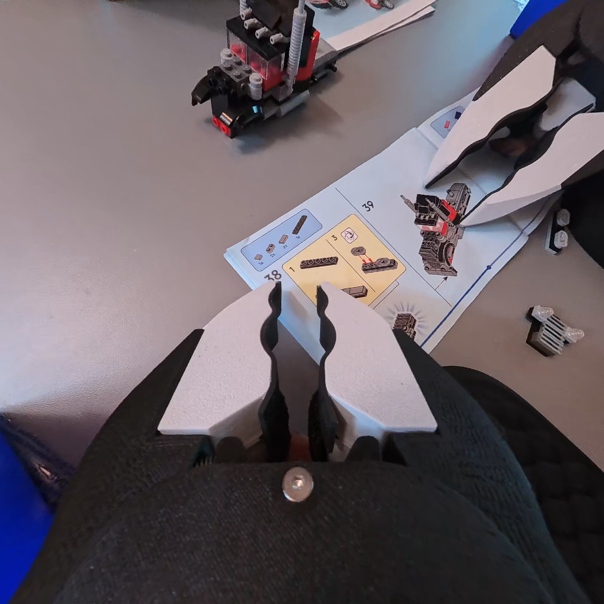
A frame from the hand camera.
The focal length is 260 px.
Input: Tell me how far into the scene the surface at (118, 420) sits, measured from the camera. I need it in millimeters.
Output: 64mm
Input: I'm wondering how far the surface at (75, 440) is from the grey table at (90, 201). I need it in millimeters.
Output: 124mm
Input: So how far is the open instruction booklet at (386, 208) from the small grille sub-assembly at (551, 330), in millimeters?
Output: 136mm
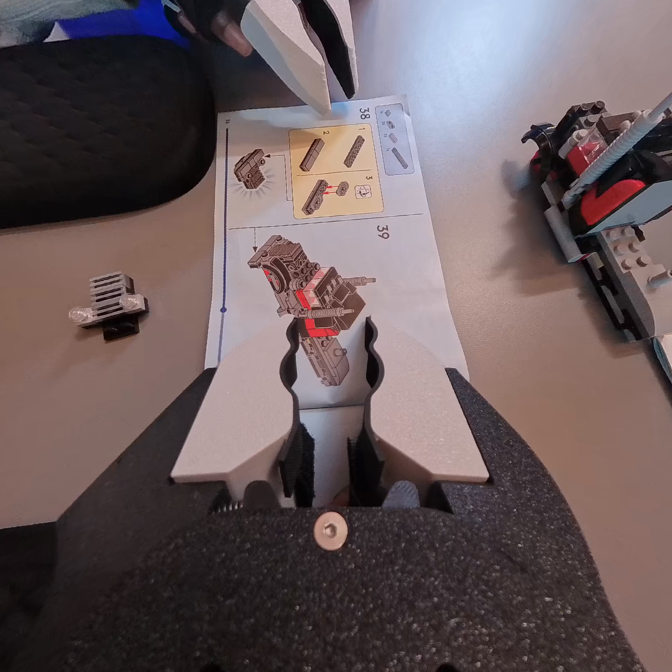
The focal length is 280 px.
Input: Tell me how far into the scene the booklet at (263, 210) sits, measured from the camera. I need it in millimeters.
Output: 167mm
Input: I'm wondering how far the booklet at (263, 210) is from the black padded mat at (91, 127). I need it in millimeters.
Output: 107mm
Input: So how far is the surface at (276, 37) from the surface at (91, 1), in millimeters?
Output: 134mm
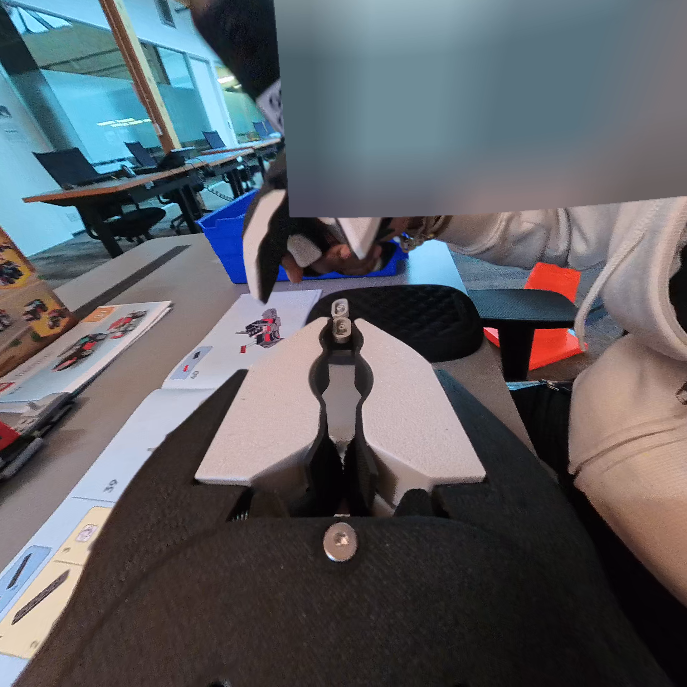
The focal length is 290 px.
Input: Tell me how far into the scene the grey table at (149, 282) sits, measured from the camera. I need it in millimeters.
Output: 534mm
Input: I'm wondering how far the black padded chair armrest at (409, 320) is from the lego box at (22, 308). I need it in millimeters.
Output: 476mm
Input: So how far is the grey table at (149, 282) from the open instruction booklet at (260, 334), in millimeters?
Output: 339mm
